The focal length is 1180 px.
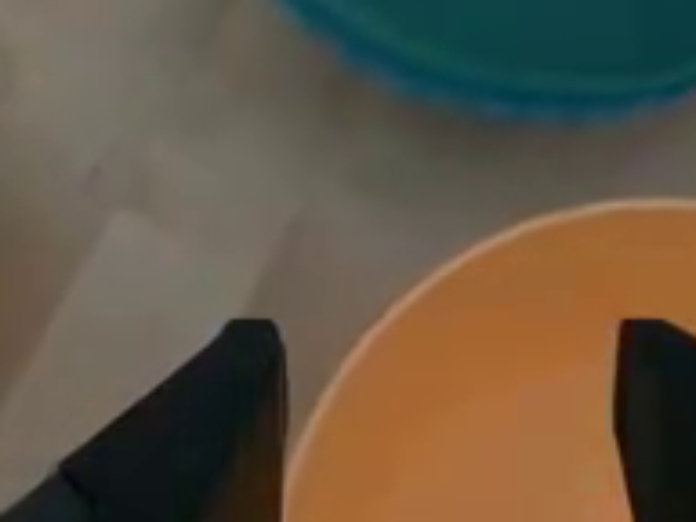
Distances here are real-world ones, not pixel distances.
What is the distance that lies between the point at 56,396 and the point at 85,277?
1.25 inches

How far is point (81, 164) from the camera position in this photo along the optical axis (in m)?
0.317

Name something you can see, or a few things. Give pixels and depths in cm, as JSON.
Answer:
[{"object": "orange bowl", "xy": [462, 505], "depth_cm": 29.8}]

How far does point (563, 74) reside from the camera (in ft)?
0.921

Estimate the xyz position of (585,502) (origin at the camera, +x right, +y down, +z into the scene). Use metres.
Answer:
(0.060, 0.060, 0.302)

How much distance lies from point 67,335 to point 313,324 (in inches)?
2.53

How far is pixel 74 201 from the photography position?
12.41 inches

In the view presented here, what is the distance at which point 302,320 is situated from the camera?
12.22 inches

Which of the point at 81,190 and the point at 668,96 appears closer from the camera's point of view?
the point at 668,96

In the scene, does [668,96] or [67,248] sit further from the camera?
[67,248]

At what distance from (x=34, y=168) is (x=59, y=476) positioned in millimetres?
253

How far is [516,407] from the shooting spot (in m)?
0.299

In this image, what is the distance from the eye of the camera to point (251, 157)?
318 millimetres

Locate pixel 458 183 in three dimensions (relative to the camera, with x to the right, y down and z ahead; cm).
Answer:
(3.0, -2.1, 31.8)

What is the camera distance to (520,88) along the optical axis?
0.260 meters

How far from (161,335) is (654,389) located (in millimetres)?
226

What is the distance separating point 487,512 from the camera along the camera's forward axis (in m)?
0.300
